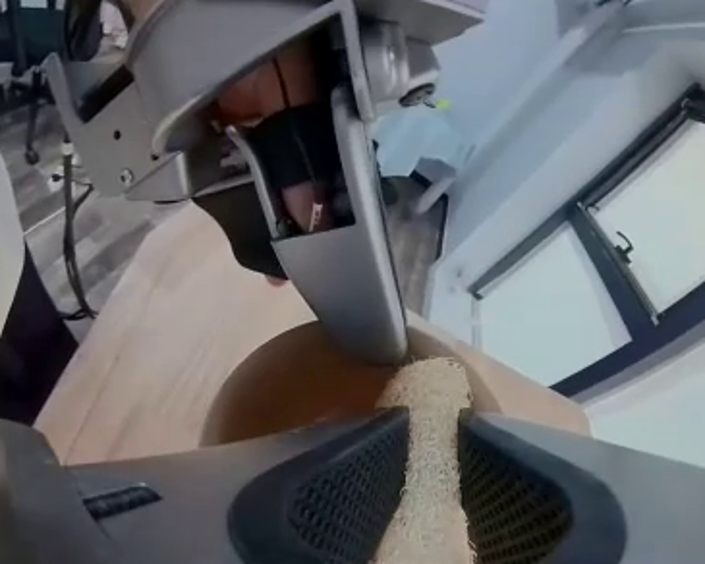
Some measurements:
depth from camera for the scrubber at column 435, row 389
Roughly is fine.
11 cm
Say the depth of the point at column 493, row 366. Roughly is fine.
42 cm
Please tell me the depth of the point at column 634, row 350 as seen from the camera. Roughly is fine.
55 cm
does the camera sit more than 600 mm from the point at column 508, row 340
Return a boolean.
True
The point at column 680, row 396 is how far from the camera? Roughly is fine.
43 cm
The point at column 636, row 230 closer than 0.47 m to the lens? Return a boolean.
False
